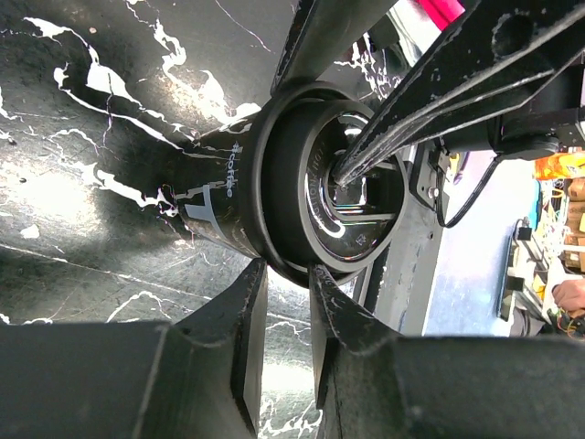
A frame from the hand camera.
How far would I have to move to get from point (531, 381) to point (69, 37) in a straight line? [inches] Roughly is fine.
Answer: Going straight from point (531, 381) to point (69, 37) covers 8 in.
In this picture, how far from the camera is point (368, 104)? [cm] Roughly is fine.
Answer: The camera is separated from point (368, 104) by 34 cm.
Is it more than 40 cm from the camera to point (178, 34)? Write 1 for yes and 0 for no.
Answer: 0
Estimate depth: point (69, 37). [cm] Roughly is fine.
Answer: The distance between the lens and point (69, 37) is 16 cm.
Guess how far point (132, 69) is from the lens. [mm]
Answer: Point (132, 69) sits 184 mm from the camera.
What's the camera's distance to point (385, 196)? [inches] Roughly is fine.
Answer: Along the camera's viewing axis, point (385, 196) is 7 in out.
